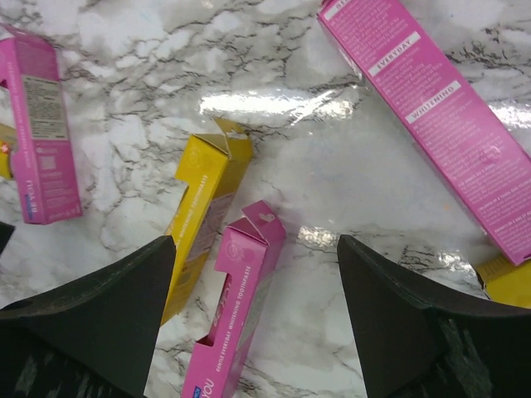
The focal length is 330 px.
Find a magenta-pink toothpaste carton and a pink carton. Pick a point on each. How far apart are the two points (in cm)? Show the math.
Magenta-pink toothpaste carton: at (43, 169), depth ≈ 28.4 cm
Pink carton: at (469, 145), depth ≈ 15.1 cm
Gap in the image plane ≈ 29.2 cm
Depth gap = 28.4 - 15.1 = 13.3 cm
Total distance = √(gap in the image plane² + depth gap²) = √(29.2² + 13.3²) = 32.1 cm
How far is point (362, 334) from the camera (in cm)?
11.2
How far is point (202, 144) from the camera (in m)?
0.207
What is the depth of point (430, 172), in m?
0.192
